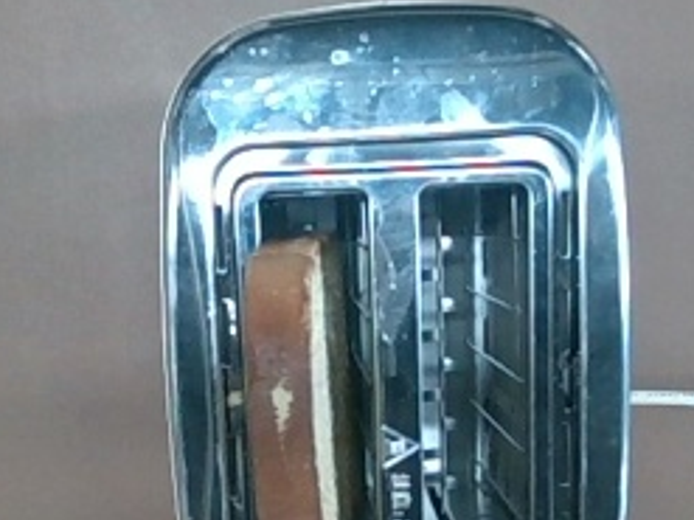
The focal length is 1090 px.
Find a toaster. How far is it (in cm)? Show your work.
Position in the image: (394, 237)
Edge pixels: (167, 371), (625, 371)
Size in pixels = 625 - 167 = 458 px
Real size ≈ 15.5 cm
Distance from the camera = focal length × real size / size in pixels = 1090 × 15.5 / 458 = 36.9 cm
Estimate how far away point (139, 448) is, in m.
0.56
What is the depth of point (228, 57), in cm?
35.1
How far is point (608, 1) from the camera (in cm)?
52.1
